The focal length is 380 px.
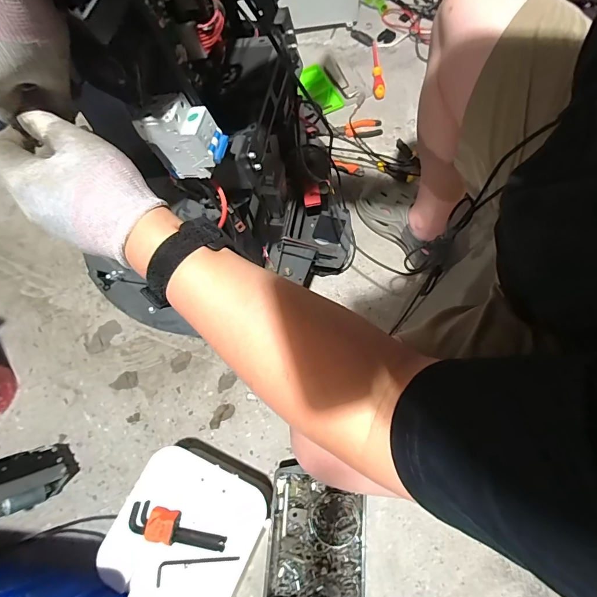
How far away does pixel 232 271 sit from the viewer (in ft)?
0.929

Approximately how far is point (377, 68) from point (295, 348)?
119.1 cm

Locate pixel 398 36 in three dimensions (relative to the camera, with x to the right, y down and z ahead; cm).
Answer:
(32.2, -83.9, 123.4)

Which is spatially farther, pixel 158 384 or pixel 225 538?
pixel 158 384

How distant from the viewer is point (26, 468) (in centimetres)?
71.7

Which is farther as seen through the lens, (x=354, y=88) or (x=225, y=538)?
(x=354, y=88)

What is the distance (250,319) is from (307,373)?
5.5cm

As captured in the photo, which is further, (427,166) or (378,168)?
(378,168)

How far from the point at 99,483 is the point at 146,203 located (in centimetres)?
74.6

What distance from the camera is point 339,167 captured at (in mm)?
1053

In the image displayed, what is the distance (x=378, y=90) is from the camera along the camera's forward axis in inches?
44.73

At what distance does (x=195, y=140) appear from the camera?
39.2 centimetres

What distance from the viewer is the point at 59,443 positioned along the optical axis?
2.694ft

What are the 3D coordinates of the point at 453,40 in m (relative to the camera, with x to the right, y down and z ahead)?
(0.213, -0.352, 0.524)

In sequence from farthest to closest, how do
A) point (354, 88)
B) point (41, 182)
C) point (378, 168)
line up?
point (354, 88) → point (378, 168) → point (41, 182)

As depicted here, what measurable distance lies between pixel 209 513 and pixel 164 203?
1.892ft

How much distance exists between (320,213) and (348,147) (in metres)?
0.280

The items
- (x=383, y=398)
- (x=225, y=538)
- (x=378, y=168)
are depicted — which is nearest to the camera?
(x=383, y=398)

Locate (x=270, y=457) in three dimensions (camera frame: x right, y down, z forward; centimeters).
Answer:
(-5.8, 33.7, 78.8)

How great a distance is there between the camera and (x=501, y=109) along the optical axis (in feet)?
1.649

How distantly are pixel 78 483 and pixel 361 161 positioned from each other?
103.2 cm

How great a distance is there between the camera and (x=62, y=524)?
0.766 metres

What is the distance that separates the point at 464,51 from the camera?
1.685 ft
